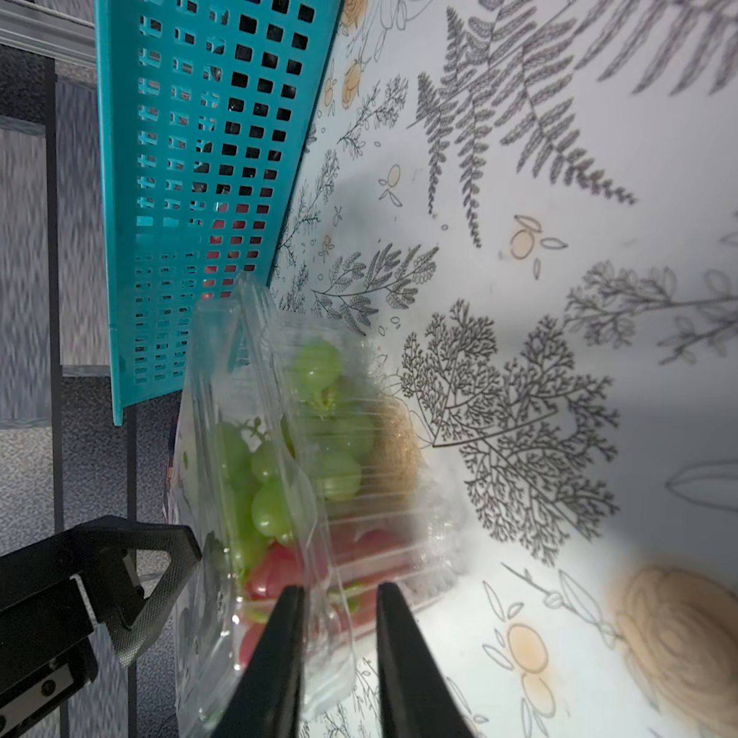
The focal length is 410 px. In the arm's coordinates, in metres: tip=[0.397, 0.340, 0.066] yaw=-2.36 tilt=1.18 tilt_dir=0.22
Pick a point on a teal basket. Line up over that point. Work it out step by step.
Teal basket: at (212, 72)
Spot straight below the gripper: (506, 566)
Offset right in the image ≈ -0.110 m
Offset up in the image ≈ 0.188 m
Image right, in the arm's axes = (cos(yaw), sin(yaw)) = (cos(-2.36), sin(-2.36)) = (-0.710, -0.704)
Image up, in the arm's axes = (-sin(yaw), cos(yaw)) = (0.704, -0.710)
Move = offset right · image right + offset up · image up = -0.110 · (-0.710, -0.704) + 0.188 · (0.704, -0.710) = (0.210, -0.056) m
New position = tip + move = (0.397, 0.340) + (0.210, -0.056) = (0.607, 0.284) m
Length of the move = √(0.210² + (-0.056)²) = 0.217 m
Lined up before moving (within 0.02 m)? 0.217 ≥ 0.02, so no
